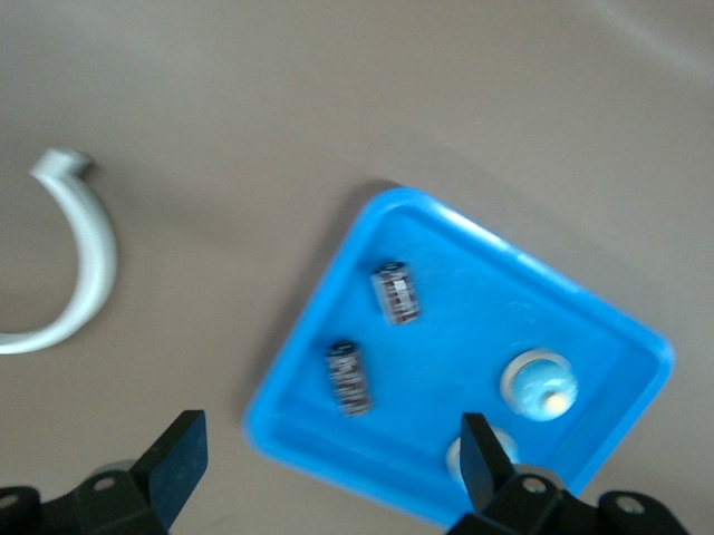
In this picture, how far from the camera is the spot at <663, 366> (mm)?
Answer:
392 millimetres
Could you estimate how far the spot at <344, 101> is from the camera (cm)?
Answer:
33.4 centimetres
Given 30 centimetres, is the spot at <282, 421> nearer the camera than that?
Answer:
no
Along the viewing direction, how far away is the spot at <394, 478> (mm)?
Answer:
416 millimetres
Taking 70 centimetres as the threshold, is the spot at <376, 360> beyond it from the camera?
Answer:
no
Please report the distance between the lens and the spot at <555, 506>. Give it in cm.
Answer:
9.7 centimetres
